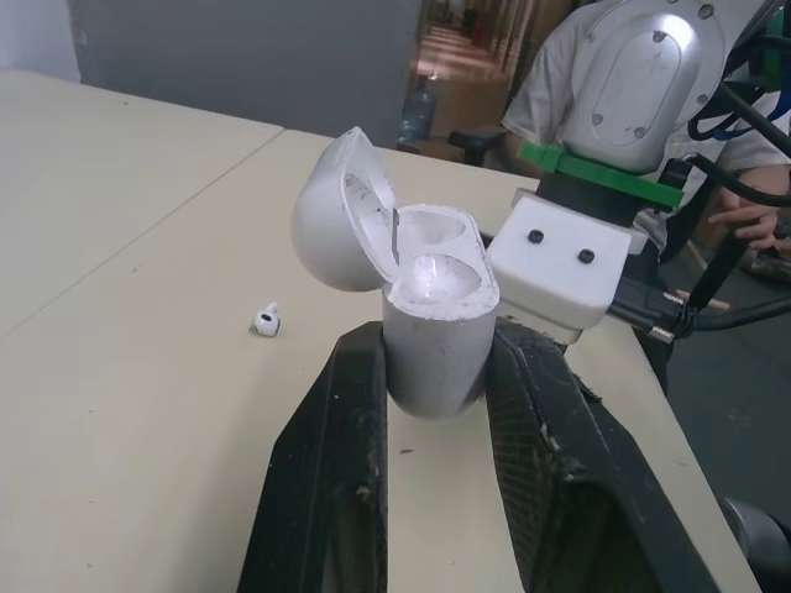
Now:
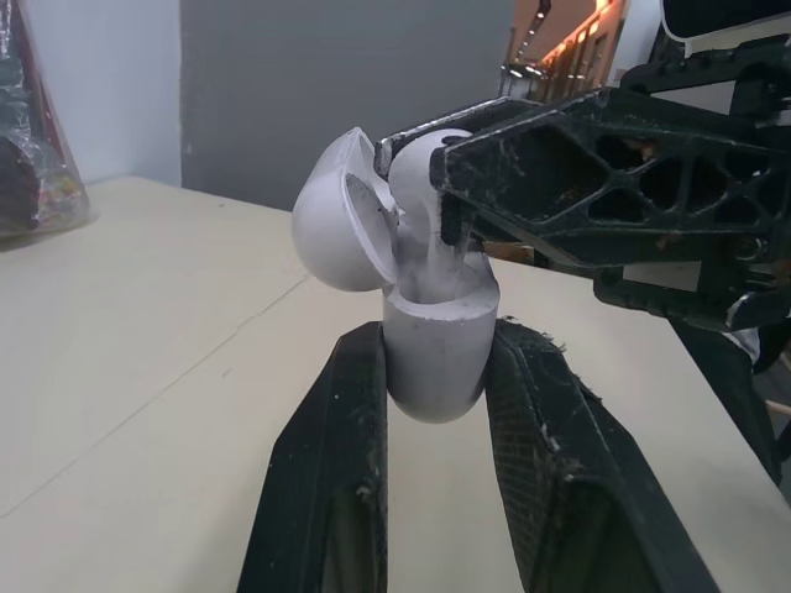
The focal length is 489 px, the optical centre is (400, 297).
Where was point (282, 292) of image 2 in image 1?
[199, 195]
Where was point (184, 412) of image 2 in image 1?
[97, 318]
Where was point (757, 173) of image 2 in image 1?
moved
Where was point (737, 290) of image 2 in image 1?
moved
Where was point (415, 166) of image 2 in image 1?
moved
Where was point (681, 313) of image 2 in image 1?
moved
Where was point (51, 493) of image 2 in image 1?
out of view
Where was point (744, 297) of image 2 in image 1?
moved
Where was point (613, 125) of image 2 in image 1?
moved
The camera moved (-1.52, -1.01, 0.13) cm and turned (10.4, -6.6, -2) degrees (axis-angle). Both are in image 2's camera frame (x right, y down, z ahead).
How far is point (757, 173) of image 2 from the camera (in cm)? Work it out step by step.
Same point in image 1: it moved, so can't triangulate
Estimated depth ≈ 8.1 cm
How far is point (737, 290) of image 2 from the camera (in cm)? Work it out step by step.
Same point in image 1: it moved, so can't triangulate
Estimated depth ≈ 9.9 cm
